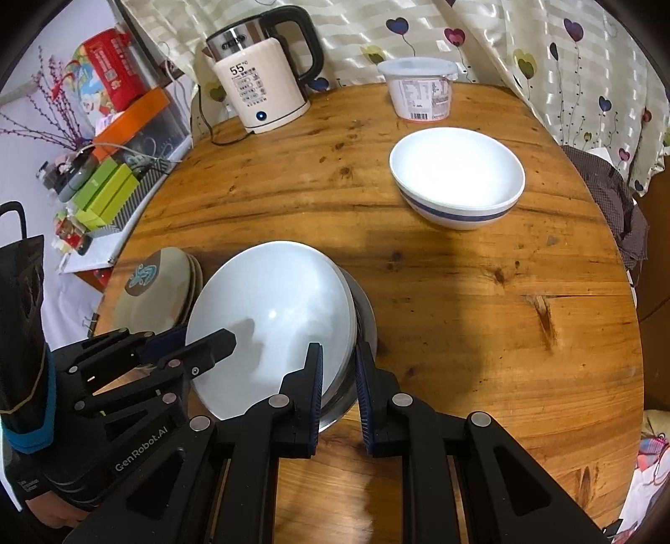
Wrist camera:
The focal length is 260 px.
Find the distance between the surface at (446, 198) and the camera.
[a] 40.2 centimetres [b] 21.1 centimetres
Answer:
[b]
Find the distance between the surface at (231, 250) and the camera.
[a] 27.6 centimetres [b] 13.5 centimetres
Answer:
[a]
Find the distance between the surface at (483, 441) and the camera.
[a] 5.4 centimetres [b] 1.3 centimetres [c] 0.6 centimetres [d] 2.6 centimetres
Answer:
[a]
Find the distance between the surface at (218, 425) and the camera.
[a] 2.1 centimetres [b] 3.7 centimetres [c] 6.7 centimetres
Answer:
[c]
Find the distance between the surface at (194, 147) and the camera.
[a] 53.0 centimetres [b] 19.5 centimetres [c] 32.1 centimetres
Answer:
[a]
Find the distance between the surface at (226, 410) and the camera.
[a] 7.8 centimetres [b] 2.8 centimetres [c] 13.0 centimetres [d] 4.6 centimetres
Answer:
[c]
